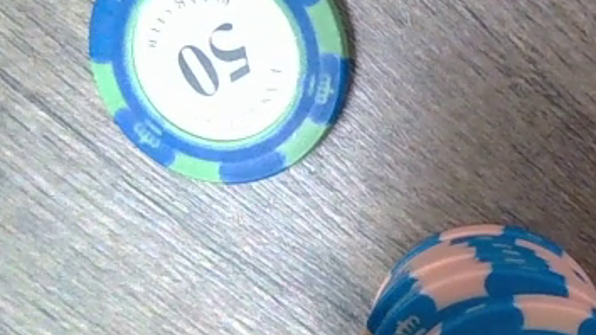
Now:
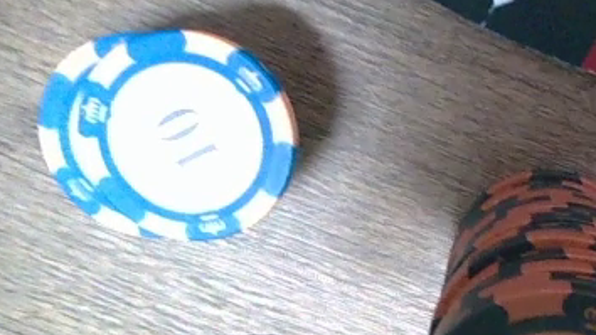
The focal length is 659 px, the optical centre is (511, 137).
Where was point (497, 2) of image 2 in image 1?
out of view
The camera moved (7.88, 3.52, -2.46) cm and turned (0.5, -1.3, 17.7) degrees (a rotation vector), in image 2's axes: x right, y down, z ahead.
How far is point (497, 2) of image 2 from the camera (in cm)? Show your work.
Same point in image 1: out of view, so can't triangulate
Depth: about 12.9 cm
